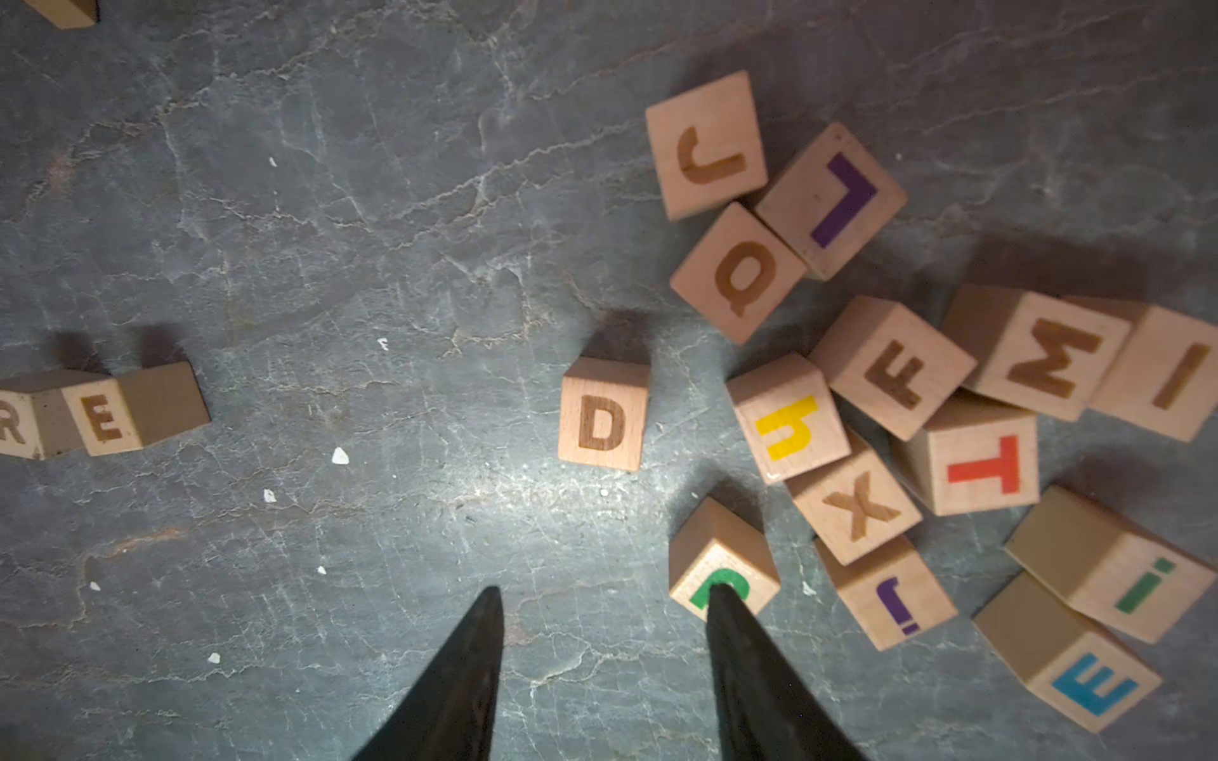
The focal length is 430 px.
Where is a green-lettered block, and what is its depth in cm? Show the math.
Location: (720, 561)
Opposite edges: (690, 611), (753, 527)
Apparent size = sqrt((753 - 690)**2 + (611 - 527)**2) = 105 px
Actual size ~ 3.9 cm
Distance = focal length * actual size / apparent size = 430 * 3.9 / 105 = 16.0 cm
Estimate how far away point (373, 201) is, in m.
0.17
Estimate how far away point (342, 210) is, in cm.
17.5
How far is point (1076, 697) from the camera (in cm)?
14.6
